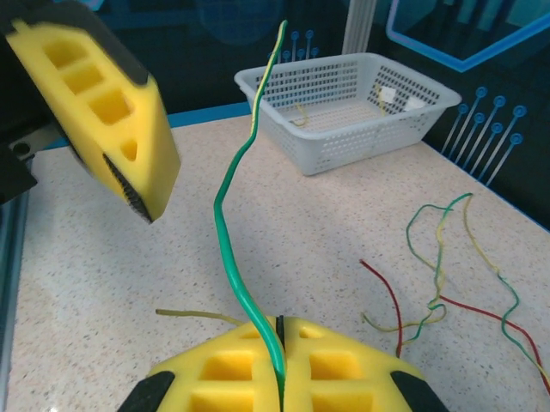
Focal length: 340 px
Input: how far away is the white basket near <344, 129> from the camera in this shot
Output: 48.7 centimetres
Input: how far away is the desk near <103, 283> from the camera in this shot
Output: 39.7 centimetres
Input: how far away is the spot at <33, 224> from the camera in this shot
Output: 45.9 centimetres
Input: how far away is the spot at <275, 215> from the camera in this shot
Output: 49.9 centimetres
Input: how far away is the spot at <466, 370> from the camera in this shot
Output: 34.5 centimetres
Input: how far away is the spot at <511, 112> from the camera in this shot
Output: 53.0 centimetres
